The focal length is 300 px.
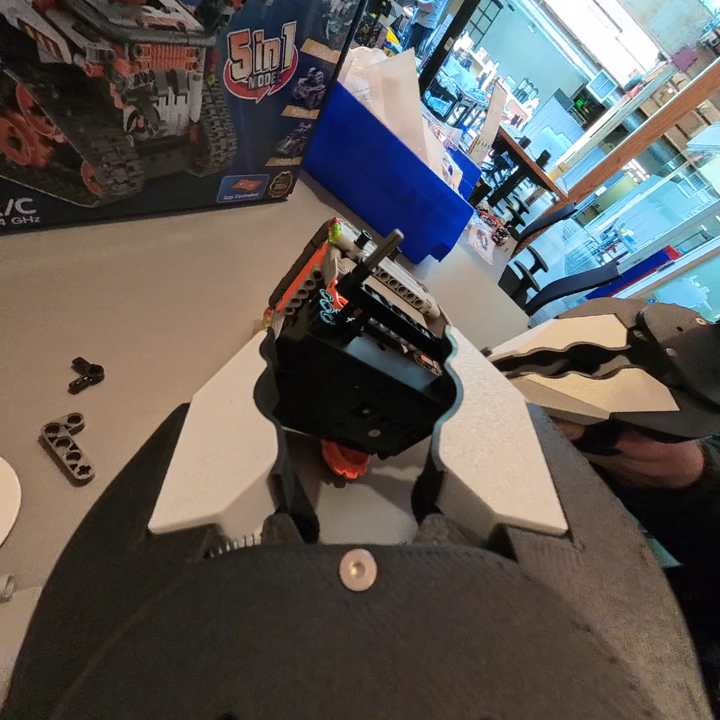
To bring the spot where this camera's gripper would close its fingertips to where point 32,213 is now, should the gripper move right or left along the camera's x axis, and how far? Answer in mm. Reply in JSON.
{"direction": "left", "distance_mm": 188}

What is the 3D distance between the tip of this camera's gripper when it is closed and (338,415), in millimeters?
48

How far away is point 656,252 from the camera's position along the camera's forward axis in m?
3.847

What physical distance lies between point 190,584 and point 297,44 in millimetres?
301

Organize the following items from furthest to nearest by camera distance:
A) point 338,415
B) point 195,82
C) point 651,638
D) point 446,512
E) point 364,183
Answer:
point 364,183 → point 195,82 → point 338,415 → point 446,512 → point 651,638

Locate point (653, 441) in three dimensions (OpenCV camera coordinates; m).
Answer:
(0.184, 0.051, 0.190)

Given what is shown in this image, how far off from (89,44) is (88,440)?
185 mm

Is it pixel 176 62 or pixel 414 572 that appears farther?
pixel 176 62

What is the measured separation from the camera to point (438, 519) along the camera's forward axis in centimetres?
6.1

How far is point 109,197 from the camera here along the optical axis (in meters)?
0.197

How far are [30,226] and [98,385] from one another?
0.109m

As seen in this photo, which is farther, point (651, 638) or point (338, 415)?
point (338, 415)

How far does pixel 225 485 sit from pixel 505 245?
2.362m

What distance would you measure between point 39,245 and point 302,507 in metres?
0.222

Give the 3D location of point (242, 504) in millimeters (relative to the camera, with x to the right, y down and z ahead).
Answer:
(-25, 30, 64)

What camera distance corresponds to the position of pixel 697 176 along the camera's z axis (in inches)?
162.50

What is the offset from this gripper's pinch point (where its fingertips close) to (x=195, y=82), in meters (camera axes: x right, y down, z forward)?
(-0.099, -0.151, 0.030)

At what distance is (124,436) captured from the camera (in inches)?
6.17

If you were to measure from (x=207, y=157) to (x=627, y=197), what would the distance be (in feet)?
21.943

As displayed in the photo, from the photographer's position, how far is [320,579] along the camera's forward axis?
48mm

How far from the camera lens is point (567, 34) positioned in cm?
440.7

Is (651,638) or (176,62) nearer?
(651,638)

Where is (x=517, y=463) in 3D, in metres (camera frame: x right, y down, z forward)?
(0.037, 0.024, 0.071)

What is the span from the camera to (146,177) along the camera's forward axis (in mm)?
204

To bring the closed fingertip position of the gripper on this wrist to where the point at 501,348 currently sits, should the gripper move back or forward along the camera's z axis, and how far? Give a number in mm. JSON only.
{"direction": "forward", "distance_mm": 21}

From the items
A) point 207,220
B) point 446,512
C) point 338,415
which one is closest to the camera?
point 446,512

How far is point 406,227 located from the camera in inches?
15.59
